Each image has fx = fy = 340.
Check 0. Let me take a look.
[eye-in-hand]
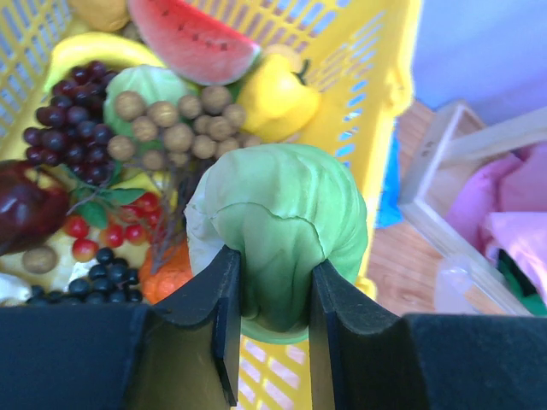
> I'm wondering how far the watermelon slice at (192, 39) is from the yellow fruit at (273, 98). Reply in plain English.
Just about 11.0 centimetres.
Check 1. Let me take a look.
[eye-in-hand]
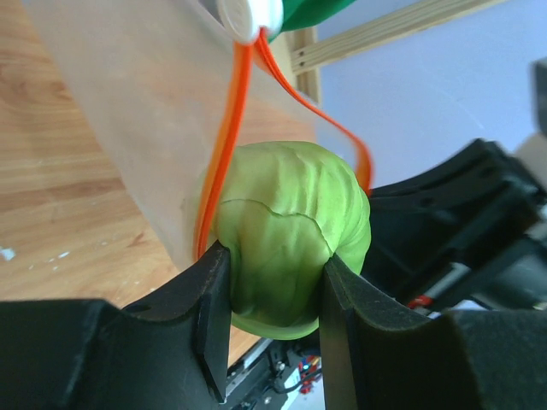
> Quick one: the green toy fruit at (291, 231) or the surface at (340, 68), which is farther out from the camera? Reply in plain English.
My answer is the surface at (340, 68).
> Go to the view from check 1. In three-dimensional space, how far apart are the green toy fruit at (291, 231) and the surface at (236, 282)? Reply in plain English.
Close to 2.8 centimetres.
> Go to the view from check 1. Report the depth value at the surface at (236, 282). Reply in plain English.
12.3 centimetres or so.
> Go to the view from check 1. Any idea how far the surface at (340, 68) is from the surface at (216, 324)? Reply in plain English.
About 76.9 centimetres apart.
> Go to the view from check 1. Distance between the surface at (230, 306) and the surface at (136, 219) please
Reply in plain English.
That's roughly 27.6 centimetres.
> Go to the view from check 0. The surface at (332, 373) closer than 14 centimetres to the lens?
yes
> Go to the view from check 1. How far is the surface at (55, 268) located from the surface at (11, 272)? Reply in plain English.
Roughly 3.1 centimetres in a straight line.
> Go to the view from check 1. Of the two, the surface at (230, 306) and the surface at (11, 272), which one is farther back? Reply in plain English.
the surface at (11, 272)
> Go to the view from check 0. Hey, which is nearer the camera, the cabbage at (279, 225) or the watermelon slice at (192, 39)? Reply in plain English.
The cabbage sits closer.
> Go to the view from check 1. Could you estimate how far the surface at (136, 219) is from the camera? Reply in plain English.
The camera is 35.8 centimetres from the surface at (136, 219).
